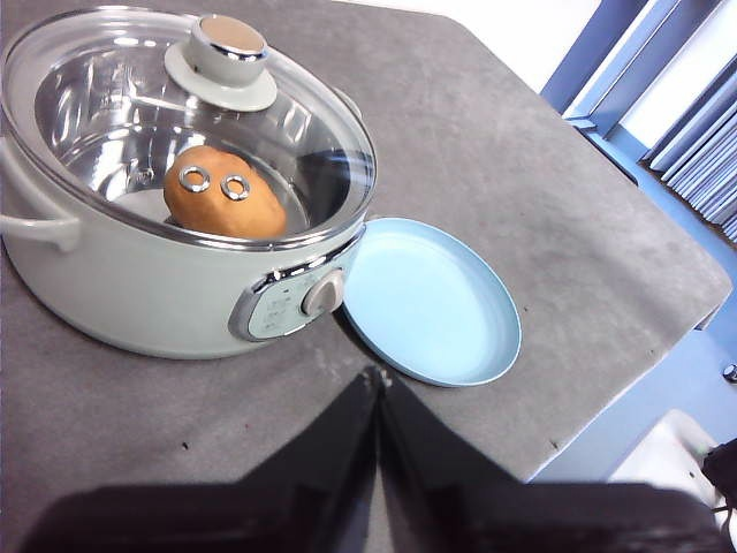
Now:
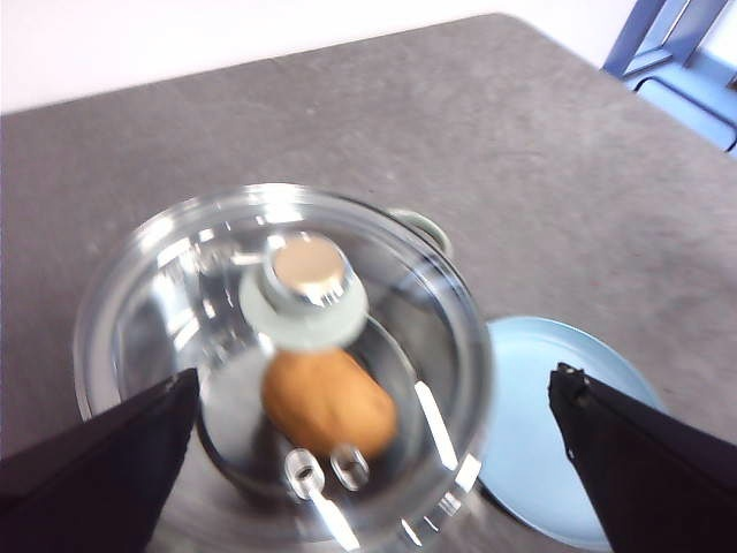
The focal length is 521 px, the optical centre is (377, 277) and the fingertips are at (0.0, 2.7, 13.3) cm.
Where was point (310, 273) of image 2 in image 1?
[232, 39]
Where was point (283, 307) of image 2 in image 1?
[202, 64]
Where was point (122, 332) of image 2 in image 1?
[51, 84]
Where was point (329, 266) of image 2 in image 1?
[249, 42]
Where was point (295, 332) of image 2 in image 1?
[209, 89]
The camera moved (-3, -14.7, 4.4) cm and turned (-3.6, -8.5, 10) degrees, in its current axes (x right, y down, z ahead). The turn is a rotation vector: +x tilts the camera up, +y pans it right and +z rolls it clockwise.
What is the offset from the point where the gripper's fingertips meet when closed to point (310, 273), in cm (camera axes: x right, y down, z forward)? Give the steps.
Match in image 1: (232, 39)
Lens distortion: small
With the camera's turn undone = (232, 39) rotated by (3.6, 8.5, -10) degrees = (268, 30)
Shift in y = 30 - 273 = -243 px
Pixels from centre = 30 - 277 = -247 px
Depth = (focal length * move down - pixels from centre * move ahead) / shift = (521 * (-14.7) - (-247) * 4.4) / (-243) = (-7658.7 - (-1086.8)) / (-243) = -6571.9 / (-243) = 27.0 cm
Right of the camera = (x - centre x) * depth / focal length = (310 - 377) * 27.0 / 521 = -3.5 cm
Down from the camera = (y - centre y) * depth / focal length = (273 - 277) * 27.0 / 521 = -0.2 cm
From the fingertips = (right, down, depth) - fingertips = (-3.5, -0.2, 27.0) - (0.0, 2.7, 13.3) = (-3.5, -2.9, 13.7) cm
Is that point where the fingertips would close? no
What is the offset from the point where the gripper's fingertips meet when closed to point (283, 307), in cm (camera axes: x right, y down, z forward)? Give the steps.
Match in image 1: (202, 64)
Lens distortion: small
With the camera's turn undone = (202, 64) rotated by (3.6, 8.5, -10) degrees = (245, 62)
Shift in y = 62 - 307 = -245 px
Pixels from centre = 62 - 277 = -215 px
Depth = (focal length * move down - pixels from centre * move ahead) / shift = (521 * (-14.7) - (-215) * 4.4) / (-245) = (-7658.7 - (-946)) / (-245) = -6712.7 / (-245) = 27.4 cm
Right of the camera = (x - centre x) * depth / focal length = (283 - 377) * 27.4 / 521 = -4.9 cm
Down from the camera = (y - centre y) * depth / focal length = (307 - 277) * 27.4 / 521 = 1.6 cm
From the fingertips = (right, down, depth) - fingertips = (-4.9, 1.6, 27.4) - (0.0, 2.7, 13.3) = (-4.9, -1.1, 14.1) cm
Is that point where the fingertips would close? no
